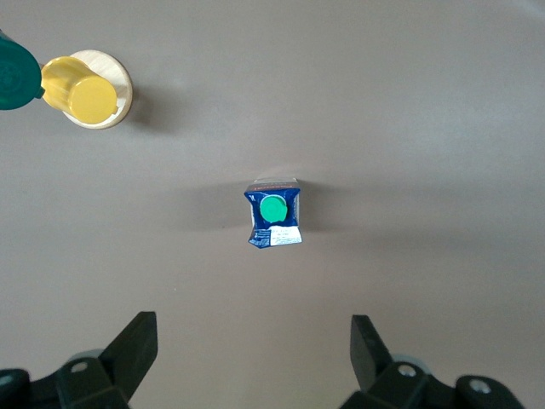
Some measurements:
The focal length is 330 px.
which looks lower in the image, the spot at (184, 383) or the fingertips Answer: The spot at (184, 383).
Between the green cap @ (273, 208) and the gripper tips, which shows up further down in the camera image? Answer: The gripper tips.
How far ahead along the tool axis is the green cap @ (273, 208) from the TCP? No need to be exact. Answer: 10 in.
